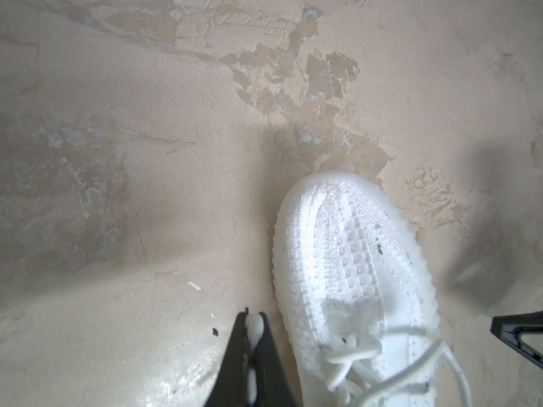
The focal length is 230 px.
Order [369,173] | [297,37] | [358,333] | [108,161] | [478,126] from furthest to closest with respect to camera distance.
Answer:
[478,126] → [369,173] → [297,37] → [358,333] → [108,161]

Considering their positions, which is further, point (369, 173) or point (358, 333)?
point (369, 173)

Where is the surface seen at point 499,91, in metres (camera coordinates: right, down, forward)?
(0.310, -0.144, 0.336)

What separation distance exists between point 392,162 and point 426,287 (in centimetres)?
11.8

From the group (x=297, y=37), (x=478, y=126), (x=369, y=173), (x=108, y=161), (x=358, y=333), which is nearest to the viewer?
(x=108, y=161)

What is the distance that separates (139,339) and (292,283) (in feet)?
0.327

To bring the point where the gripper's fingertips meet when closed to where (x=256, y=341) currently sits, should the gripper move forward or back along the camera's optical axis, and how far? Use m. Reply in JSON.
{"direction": "back", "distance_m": 0.018}

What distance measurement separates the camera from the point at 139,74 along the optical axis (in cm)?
13.6

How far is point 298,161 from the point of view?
0.613ft

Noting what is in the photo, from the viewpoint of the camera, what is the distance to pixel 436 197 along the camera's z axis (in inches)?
10.44

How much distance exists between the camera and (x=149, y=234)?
13.7cm

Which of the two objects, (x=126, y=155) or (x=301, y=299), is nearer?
(x=126, y=155)

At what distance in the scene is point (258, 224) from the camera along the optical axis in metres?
0.169

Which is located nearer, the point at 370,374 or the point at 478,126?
the point at 370,374

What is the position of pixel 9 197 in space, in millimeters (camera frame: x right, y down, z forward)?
(-137, -3, 107)

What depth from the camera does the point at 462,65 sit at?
0.981 feet

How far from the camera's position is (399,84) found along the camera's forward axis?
0.805ft

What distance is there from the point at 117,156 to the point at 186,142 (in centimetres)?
4.2

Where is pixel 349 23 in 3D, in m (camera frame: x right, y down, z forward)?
(0.072, -0.160, 0.217)

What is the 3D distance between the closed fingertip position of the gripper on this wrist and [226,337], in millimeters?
75

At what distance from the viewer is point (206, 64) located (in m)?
0.155

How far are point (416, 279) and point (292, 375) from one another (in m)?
0.111

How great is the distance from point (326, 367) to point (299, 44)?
0.225 metres

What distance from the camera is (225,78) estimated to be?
161mm

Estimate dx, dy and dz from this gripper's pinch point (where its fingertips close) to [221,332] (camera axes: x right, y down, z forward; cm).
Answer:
(-2.6, 3.4, 6.0)

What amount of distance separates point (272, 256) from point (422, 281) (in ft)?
0.330

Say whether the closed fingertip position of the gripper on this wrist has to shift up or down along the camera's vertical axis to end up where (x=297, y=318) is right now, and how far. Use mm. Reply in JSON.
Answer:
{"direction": "down", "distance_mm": 23}
